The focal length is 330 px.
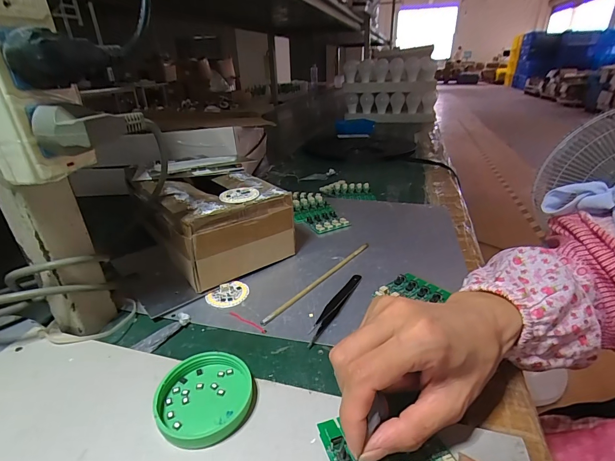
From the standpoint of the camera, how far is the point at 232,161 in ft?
1.576

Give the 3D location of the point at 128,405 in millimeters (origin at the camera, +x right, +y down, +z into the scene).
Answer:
(-126, 123, 233)

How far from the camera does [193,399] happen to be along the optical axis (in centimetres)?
23.3

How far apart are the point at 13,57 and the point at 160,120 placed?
656mm

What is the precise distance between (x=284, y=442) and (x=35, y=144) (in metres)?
0.249

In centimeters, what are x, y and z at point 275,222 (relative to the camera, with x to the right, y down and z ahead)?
(-3.7, -0.9, 38.5)

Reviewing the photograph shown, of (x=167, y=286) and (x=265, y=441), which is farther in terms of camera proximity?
(x=167, y=286)

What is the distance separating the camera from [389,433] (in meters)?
0.183

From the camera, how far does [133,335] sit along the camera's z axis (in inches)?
12.15

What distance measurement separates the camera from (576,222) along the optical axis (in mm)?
318

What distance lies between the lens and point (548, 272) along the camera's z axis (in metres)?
0.261

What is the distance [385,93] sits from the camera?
4.505ft

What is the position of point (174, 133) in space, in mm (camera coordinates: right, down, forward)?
(-240, -175, 597)

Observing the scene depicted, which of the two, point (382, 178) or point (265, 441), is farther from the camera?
point (382, 178)

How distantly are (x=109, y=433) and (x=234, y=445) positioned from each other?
3.33 inches

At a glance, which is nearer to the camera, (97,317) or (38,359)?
(38,359)

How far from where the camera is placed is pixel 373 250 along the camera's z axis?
42.7cm

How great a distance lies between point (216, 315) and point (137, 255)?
168 mm

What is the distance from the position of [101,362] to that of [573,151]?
0.887 m

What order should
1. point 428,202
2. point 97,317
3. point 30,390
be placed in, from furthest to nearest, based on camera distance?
point 428,202 > point 97,317 > point 30,390

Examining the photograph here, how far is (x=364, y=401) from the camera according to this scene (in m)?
0.173

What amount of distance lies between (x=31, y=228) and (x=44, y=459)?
15.9 cm

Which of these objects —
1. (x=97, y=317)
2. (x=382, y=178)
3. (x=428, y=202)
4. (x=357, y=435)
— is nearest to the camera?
(x=357, y=435)
